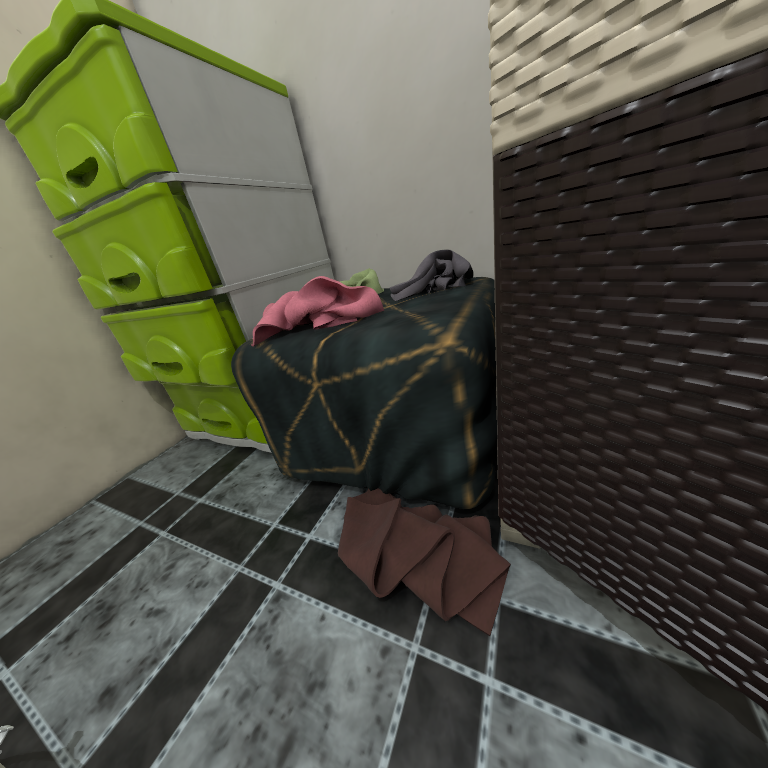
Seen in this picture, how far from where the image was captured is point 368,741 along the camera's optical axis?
0.313 meters

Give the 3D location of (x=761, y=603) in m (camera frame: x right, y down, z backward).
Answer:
(0.277, 0.161, -0.215)

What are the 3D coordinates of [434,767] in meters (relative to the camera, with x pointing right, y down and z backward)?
(0.050, 0.379, -0.290)

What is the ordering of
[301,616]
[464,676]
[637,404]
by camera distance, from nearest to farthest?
[637,404], [464,676], [301,616]

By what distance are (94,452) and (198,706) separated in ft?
2.323

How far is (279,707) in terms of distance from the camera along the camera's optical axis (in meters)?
0.349

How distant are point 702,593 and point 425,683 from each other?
297mm

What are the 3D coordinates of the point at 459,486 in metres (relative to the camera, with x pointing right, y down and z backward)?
(0.128, 0.174, -0.497)

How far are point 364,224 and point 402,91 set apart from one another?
29.3 cm

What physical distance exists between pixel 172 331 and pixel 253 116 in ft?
1.706

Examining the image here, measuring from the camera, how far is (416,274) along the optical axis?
0.656m

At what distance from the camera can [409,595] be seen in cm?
43.0

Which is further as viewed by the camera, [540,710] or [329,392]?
[329,392]

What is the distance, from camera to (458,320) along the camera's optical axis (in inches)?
17.56

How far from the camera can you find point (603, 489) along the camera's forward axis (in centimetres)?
27.9

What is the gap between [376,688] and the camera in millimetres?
348

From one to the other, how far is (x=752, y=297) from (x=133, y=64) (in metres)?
0.818

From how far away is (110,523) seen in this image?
2.241ft

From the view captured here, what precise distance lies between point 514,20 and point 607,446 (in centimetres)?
32.6

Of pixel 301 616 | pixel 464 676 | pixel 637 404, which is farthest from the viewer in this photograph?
pixel 301 616

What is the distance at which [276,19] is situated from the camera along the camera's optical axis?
2.310 feet

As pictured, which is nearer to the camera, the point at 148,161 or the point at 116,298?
the point at 148,161

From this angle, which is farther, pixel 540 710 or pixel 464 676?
pixel 464 676
